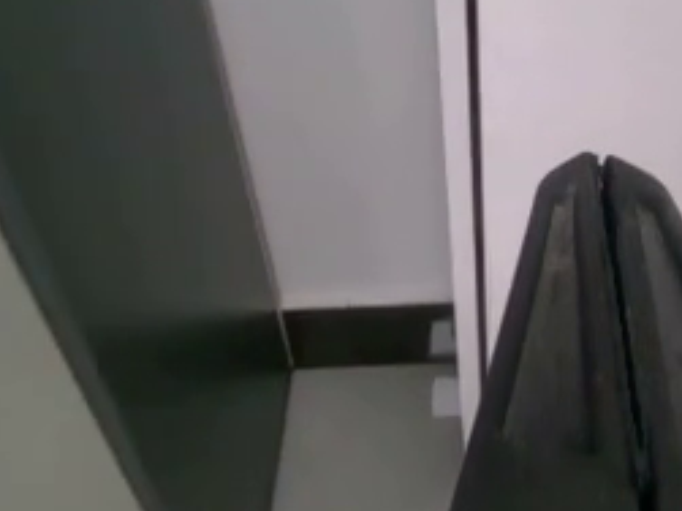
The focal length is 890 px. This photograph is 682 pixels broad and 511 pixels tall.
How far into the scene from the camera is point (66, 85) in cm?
46.4

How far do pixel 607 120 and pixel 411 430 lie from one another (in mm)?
598

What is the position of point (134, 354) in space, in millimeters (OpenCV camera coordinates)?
(-113, 55, 545)

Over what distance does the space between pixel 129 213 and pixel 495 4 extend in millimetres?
286

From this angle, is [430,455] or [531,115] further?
[430,455]

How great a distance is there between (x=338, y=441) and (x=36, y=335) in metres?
0.483

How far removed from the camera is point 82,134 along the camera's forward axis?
48.1 centimetres

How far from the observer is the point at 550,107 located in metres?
0.351

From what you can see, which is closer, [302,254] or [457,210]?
[457,210]

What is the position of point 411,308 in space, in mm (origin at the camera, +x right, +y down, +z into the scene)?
(72, 53, 908)

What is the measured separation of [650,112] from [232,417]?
1.587ft

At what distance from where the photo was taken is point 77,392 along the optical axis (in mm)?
503

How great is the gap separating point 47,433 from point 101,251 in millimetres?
106

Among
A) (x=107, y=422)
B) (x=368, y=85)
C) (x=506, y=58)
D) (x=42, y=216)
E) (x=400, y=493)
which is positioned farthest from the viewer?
(x=400, y=493)

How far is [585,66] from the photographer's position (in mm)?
336

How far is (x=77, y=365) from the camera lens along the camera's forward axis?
48.9 centimetres

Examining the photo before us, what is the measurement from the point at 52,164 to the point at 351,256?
44.6cm

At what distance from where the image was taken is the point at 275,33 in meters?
0.712

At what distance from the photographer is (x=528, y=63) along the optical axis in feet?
1.107

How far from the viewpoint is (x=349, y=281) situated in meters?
0.892

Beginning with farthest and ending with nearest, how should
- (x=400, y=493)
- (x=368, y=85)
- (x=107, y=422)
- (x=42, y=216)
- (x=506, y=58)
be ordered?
(x=400, y=493)
(x=368, y=85)
(x=107, y=422)
(x=42, y=216)
(x=506, y=58)

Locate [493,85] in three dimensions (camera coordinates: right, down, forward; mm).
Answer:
(59, -66, 346)

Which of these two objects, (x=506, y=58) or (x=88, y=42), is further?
(x=88, y=42)
